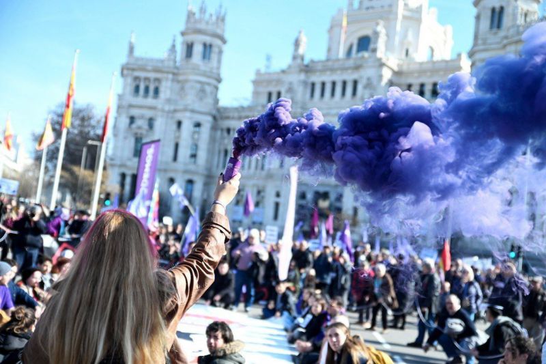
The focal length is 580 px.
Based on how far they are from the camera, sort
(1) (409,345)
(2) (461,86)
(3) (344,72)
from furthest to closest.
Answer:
(3) (344,72), (1) (409,345), (2) (461,86)

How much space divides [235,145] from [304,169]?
66 cm

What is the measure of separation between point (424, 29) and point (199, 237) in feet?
234

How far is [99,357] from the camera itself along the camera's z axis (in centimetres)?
214

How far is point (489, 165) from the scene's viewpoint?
405 centimetres

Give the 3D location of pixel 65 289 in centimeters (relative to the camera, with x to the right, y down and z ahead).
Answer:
(-80, 41, 223)

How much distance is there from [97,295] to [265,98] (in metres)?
69.5

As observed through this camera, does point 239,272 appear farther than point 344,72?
No

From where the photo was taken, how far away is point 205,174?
70.2 metres

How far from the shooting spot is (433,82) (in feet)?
193

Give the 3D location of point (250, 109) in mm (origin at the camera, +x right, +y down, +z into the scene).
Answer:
(-2768, -8757, 70125)

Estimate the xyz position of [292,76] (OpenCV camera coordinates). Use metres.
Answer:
(2.19, -11.93, 65.31)

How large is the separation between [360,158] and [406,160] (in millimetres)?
346

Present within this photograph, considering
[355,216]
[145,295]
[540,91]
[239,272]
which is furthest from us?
[355,216]

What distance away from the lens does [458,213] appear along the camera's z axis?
14.9 ft

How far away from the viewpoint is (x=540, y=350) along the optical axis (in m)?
7.17

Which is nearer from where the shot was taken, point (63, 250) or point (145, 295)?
point (145, 295)

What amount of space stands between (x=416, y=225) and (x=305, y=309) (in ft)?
23.9

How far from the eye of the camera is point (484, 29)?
1919 inches

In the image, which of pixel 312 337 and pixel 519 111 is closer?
pixel 519 111

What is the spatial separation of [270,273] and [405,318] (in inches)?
150

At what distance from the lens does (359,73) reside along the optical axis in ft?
200

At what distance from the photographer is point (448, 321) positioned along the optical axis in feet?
32.0
